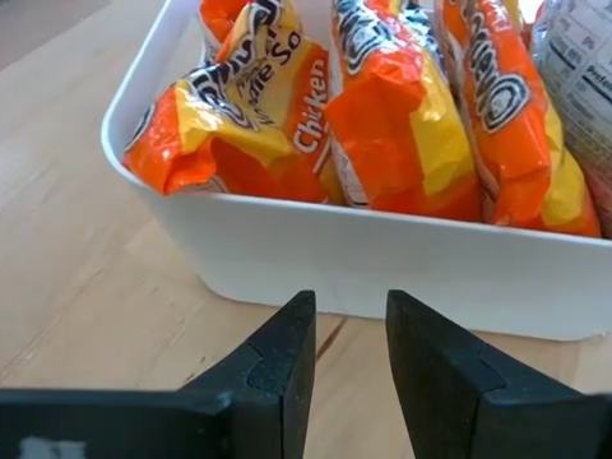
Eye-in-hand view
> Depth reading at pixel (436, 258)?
118 millimeters.
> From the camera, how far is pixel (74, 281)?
173 millimeters.
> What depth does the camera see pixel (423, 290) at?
139 millimeters.
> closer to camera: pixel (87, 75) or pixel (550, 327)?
Pixel (550, 327).
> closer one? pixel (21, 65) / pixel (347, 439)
Pixel (347, 439).
